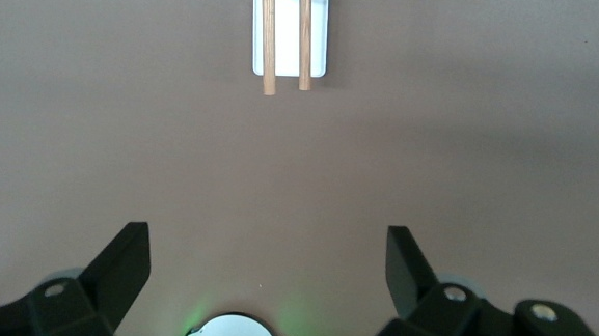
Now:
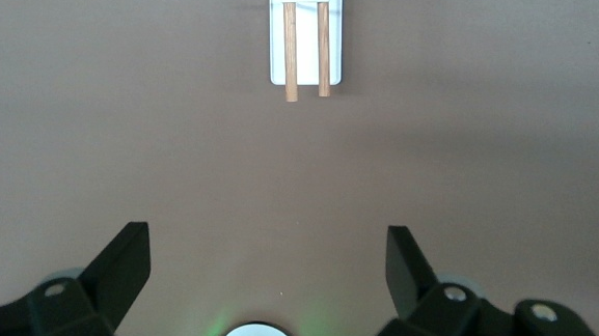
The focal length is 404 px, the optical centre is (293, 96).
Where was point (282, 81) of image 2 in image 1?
[262, 73]
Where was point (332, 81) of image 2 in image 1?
[315, 73]
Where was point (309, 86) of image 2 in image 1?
[291, 78]
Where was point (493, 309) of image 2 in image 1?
on the gripper
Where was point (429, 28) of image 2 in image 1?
[419, 21]
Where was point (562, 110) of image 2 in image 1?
[553, 111]
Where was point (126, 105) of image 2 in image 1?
[104, 91]
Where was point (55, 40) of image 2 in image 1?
[32, 22]
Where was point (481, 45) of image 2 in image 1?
[472, 40]
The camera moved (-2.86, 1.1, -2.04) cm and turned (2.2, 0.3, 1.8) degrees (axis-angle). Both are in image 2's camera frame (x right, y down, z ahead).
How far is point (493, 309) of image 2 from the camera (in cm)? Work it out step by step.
Match in image 1: it moves with the camera, so can't triangulate
Estimated depth: about 10.6 cm
